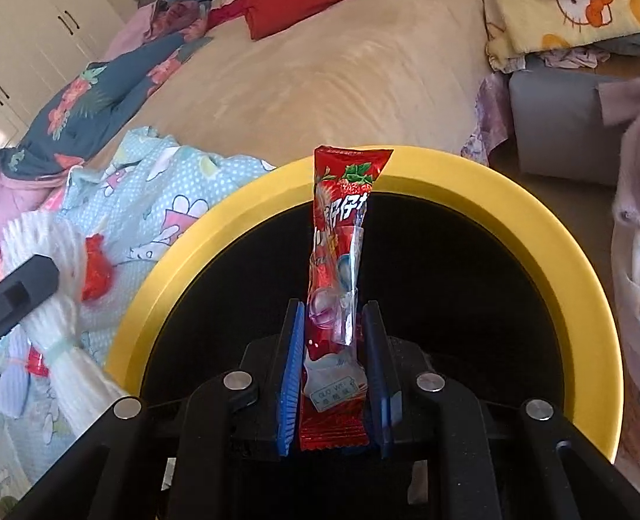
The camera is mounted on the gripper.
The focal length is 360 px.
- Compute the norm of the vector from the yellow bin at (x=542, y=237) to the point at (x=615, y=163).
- 53.1 cm
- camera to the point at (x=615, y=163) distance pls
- 43.8 cm
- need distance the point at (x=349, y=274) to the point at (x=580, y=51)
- 62.4 cm
